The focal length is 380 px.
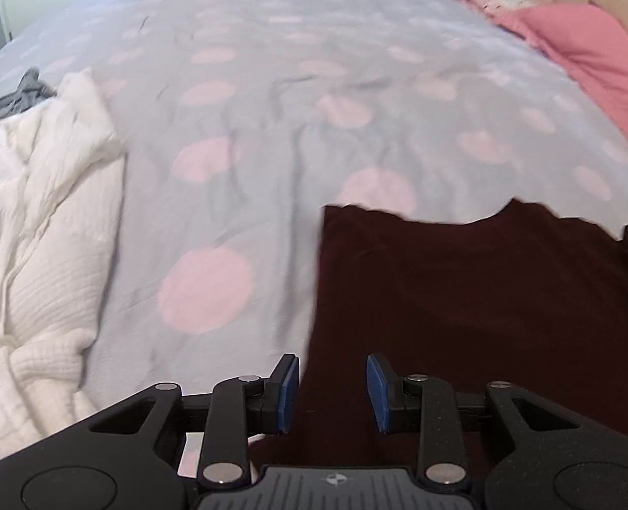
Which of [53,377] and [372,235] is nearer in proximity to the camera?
[53,377]

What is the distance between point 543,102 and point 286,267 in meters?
0.581

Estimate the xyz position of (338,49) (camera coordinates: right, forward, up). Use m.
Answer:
(0.037, 0.572, 0.348)

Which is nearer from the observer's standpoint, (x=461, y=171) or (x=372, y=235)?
(x=372, y=235)

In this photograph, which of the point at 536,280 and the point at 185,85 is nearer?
the point at 536,280

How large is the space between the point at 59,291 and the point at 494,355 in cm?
30.9

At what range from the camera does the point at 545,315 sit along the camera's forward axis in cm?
26.4

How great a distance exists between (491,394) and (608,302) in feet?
0.967

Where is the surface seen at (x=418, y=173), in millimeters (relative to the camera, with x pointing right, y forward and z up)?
(106, 369, 84)

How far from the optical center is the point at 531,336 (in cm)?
25.2

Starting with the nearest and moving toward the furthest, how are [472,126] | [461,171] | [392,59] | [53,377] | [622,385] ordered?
[53,377] < [622,385] < [461,171] < [472,126] < [392,59]

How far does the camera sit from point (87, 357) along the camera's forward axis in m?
0.221

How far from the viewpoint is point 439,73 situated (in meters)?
0.549

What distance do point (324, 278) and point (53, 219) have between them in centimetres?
21.9

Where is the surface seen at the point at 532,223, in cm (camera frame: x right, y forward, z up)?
(21.0, 32.1, 3.3)

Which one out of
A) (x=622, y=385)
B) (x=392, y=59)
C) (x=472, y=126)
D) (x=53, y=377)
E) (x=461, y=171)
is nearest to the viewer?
(x=53, y=377)

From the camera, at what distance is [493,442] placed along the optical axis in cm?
7.2

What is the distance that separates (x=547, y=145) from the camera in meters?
0.449

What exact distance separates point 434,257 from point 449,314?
54 millimetres

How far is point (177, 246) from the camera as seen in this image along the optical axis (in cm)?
28.6

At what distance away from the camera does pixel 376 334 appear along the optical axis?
0.234m

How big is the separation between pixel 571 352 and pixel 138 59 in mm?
715

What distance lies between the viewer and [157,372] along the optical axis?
0.223m
